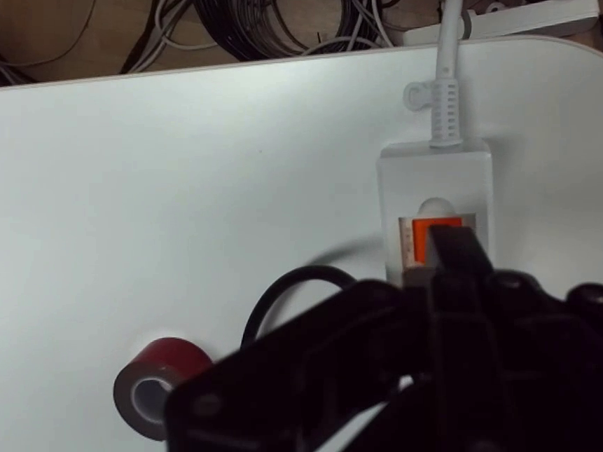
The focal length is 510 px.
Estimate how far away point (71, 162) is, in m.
0.280
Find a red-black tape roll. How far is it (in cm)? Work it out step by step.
Pixel: (171, 359)
Opposite edges: (130, 425), (182, 339)
Apparent size = sqrt((182 - 130)**2 + (425 - 339)**2) = 100 px
Actual size ~ 5.4 cm
Distance from the camera = focal length * actual size / apparent size = 510 * 5.4 / 100 = 27.5 cm
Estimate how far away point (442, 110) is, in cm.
22.7
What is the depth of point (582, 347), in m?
0.095
